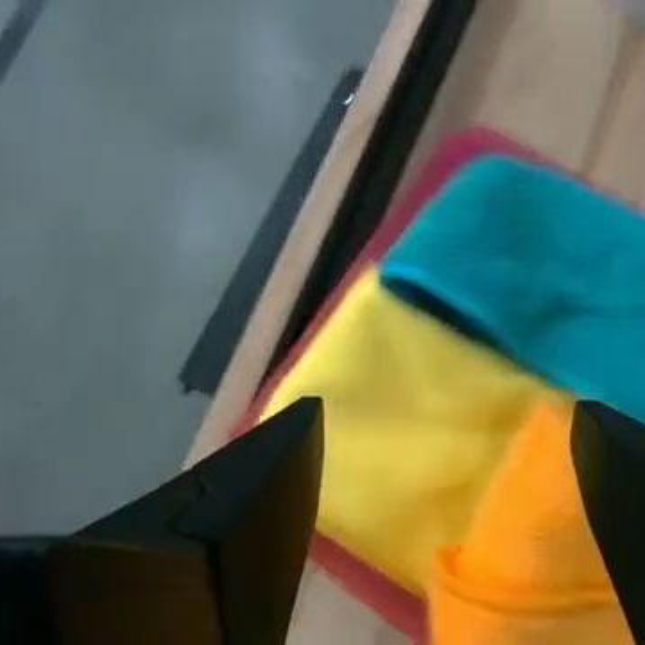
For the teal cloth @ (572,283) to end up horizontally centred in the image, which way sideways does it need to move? left
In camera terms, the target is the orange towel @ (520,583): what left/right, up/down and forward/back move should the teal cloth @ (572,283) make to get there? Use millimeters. 26 mm left / 106 mm down / 29 mm back
